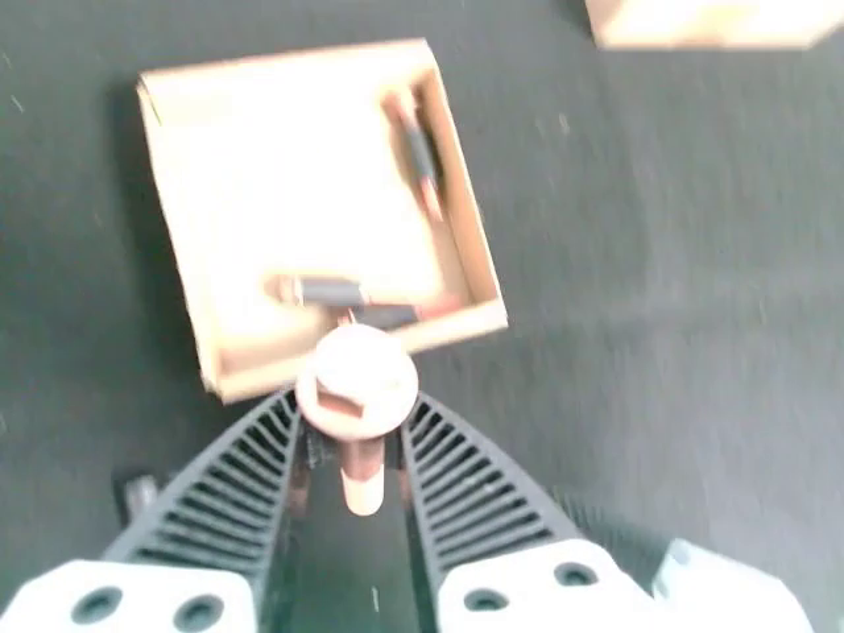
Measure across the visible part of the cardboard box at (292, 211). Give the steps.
Real size ≈ 16.7 cm
Endpoints: (172, 240), (466, 171)
Size in pixels = √((466 - 172)² + (240 - 171)²) = 302 px
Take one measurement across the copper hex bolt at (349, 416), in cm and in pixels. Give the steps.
Real size ≈ 1.8 cm
Endpoints: (297, 399), (392, 430)
Size in pixels = √((392 - 297)² + (430 - 399)²) = 100 px
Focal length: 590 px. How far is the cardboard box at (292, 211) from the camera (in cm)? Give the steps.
Distance from the camera = focal length · real size / size in pixels = 590 · 16.7 / 302 = 32.6 cm
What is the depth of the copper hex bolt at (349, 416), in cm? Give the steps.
Distance from the camera = focal length · real size / size in pixels = 590 · 1.8 / 100 = 10.6 cm
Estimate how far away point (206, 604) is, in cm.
7.1
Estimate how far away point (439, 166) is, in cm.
36.3
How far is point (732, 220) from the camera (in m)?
0.40
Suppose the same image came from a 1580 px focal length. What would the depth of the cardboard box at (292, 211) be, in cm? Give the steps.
Distance from the camera = focal length · real size / size in pixels = 1580 · 16.7 / 302 = 87.4 cm
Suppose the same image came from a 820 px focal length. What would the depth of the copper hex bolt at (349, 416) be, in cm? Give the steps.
Distance from the camera = focal length · real size / size in pixels = 820 · 1.8 / 100 = 14.8 cm
